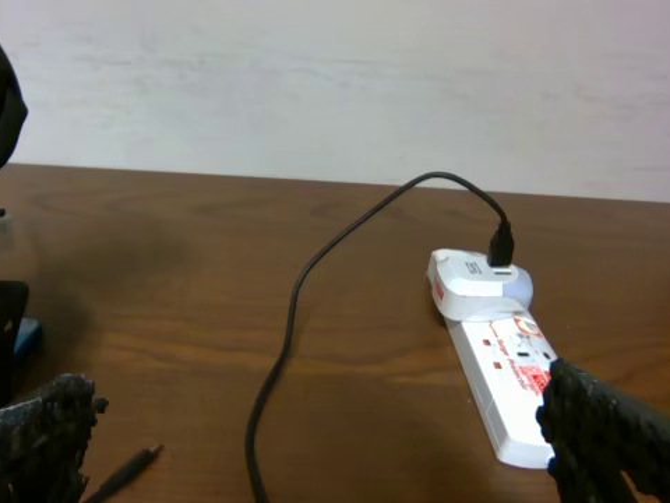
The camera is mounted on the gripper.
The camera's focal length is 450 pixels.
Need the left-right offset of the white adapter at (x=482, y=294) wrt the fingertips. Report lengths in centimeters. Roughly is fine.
Right by 13 cm
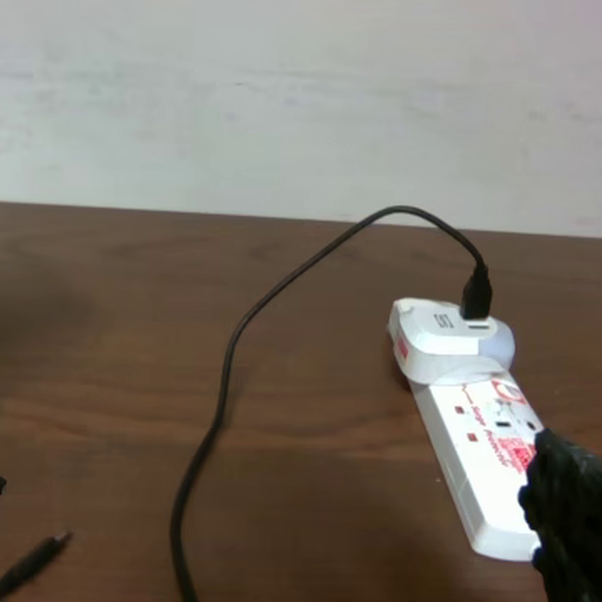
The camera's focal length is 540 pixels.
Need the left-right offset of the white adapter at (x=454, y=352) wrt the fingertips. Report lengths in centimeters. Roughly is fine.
Right by 13 cm
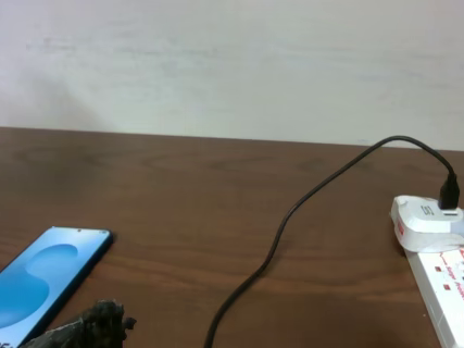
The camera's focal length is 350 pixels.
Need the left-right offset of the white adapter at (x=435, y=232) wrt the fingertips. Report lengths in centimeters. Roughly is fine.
Right by 14 cm
